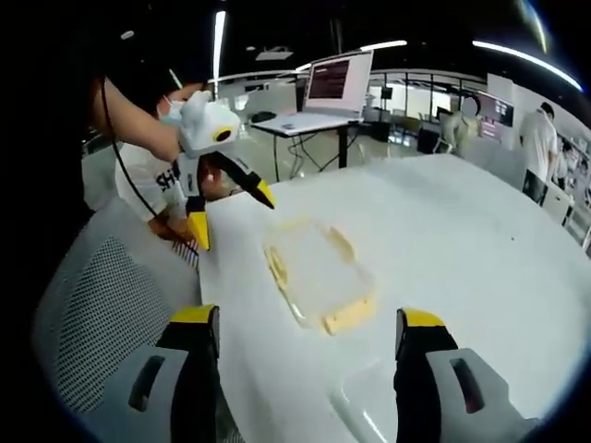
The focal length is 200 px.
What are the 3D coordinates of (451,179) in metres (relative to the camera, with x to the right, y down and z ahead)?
(0.509, -0.156, 0.519)

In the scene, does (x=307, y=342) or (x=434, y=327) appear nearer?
(x=434, y=327)

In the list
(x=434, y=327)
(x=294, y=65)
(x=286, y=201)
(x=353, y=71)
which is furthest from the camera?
(x=294, y=65)

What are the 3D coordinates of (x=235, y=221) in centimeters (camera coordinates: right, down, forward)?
(-13.4, -0.5, 37.2)

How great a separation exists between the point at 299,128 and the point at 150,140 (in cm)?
34.9

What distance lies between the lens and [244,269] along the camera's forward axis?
272 millimetres

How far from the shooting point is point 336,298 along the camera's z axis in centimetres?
22.4

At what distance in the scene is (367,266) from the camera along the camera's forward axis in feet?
0.861

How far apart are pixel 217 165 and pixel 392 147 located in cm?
457.8

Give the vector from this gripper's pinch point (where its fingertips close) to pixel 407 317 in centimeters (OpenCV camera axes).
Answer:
(4.7, -0.3, -3.8)

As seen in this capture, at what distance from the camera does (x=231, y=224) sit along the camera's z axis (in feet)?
1.193

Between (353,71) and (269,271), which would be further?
(353,71)

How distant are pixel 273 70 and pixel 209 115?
18.383 feet

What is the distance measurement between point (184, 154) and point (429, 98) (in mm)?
5961

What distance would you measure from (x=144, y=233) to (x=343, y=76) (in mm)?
687

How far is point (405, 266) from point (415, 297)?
5.6 centimetres

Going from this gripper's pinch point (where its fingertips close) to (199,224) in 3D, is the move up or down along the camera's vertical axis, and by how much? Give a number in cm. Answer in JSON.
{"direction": "up", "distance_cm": 5.5}

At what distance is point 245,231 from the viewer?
344mm

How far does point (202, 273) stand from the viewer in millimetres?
264

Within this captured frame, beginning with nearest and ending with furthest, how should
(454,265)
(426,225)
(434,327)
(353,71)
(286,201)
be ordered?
(434,327), (454,265), (426,225), (286,201), (353,71)

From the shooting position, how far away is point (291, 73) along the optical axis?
4087 mm

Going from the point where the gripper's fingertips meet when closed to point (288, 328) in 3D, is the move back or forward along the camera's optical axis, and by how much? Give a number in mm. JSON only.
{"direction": "forward", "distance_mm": 68}

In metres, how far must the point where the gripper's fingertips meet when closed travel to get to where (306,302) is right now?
0.102

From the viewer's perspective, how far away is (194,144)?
20.4cm

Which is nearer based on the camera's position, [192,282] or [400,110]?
[192,282]

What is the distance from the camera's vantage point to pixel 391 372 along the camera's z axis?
140mm

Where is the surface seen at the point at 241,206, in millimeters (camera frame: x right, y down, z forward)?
(-137, -41, 420)
